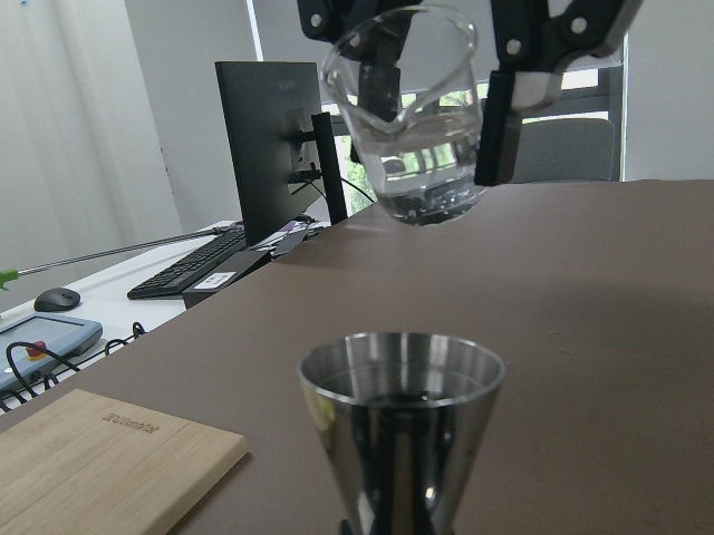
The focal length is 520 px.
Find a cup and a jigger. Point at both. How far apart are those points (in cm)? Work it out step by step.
Cup: pixel (397, 75), depth ≈ 17.0 cm
Jigger: pixel (373, 373), depth ≈ 13.9 cm
Difference in the image plane ≈ 9.2 cm
Depth difference = 17.0 - 13.9 = 3.1 cm
Total distance = √(difference in the image plane² + depth difference²) = √(9.2² + 3.1²) = 9.7 cm
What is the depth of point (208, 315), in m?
0.739
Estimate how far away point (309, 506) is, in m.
0.377
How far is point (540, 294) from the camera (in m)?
0.656
